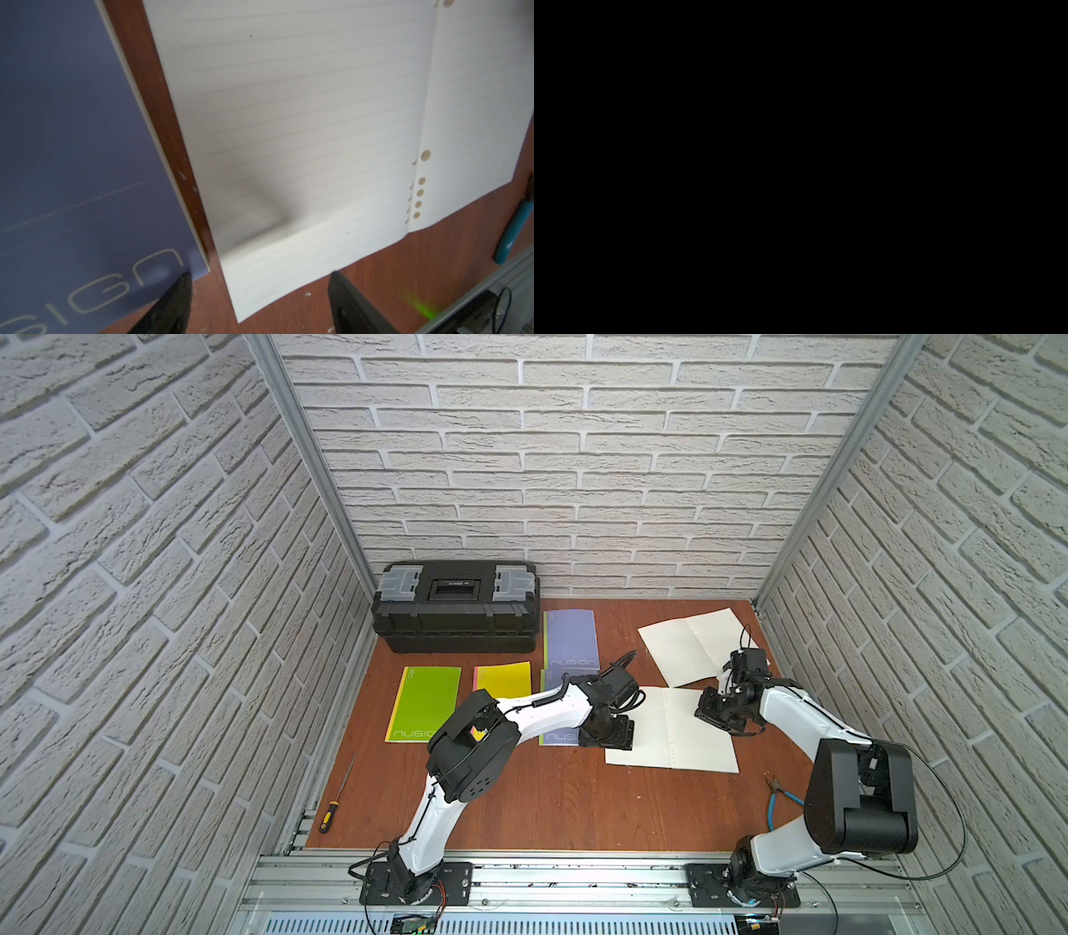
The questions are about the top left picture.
<question>which way in the cam pic up or down so the jaws face the blue notebook seen at (x=72, y=145)</question>
<answer>Looks like up.</answer>
<question>Check whether the blue notebook seen at (x=72, y=145) lies right of the TCP. (Y/N)</question>
<answer>N</answer>
